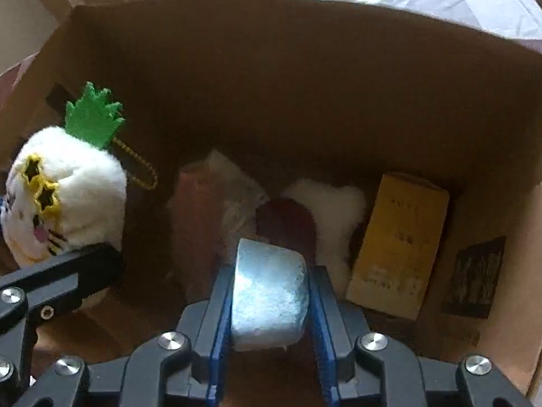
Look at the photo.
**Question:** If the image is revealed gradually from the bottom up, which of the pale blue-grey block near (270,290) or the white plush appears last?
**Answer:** the white plush

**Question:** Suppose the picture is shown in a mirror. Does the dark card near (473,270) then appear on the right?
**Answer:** no

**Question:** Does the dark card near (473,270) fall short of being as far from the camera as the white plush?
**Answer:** yes

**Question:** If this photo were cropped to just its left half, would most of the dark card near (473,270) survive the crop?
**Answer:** no

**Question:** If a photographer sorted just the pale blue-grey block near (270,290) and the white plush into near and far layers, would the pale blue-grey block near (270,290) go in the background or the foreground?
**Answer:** the foreground

